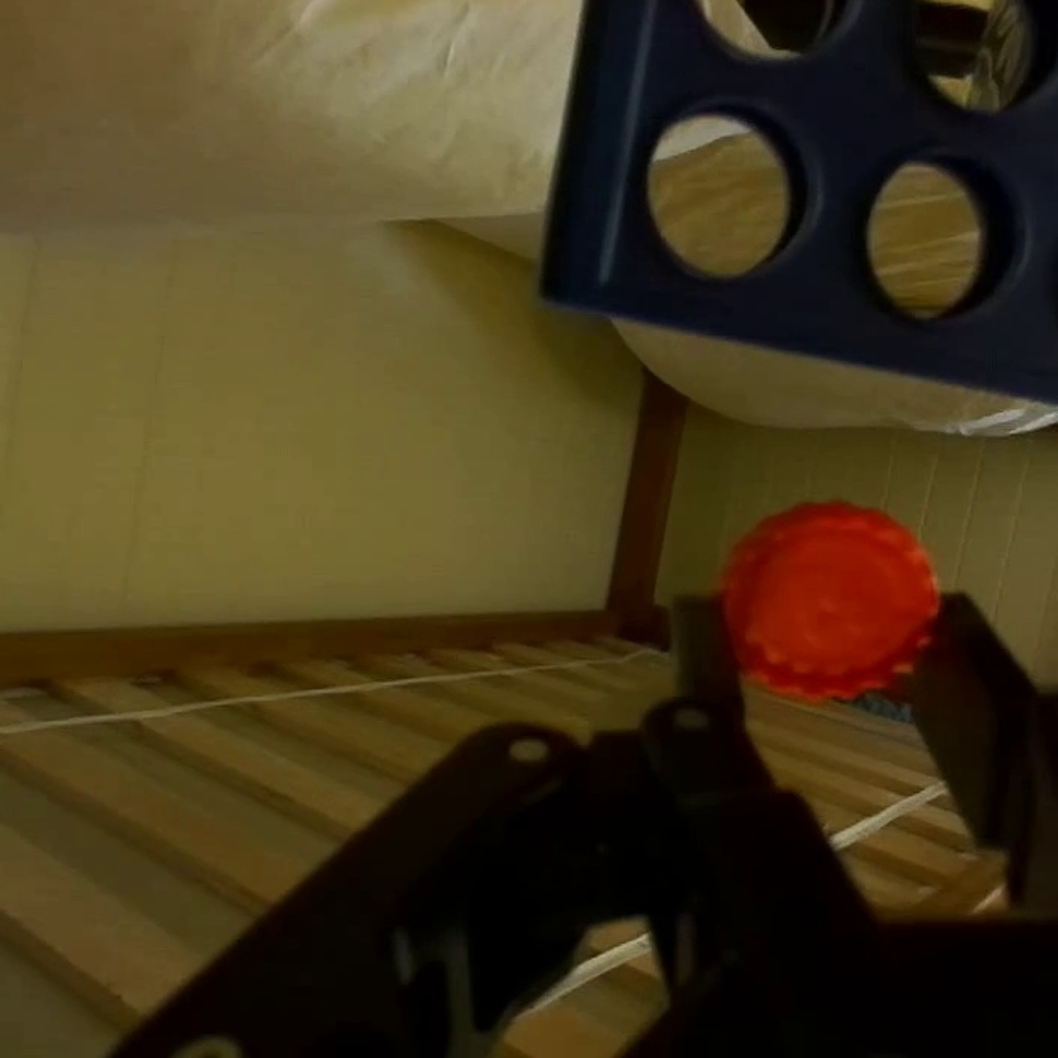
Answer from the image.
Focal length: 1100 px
Question: Hey, how wide's the small orange-red disc at (828,571)? Answer in inches. Just the number.
Answer: 1.2

Question: Depth to the small orange-red disc at (828,571), please. Answer in inches. Just the number.
Answer: 6.2

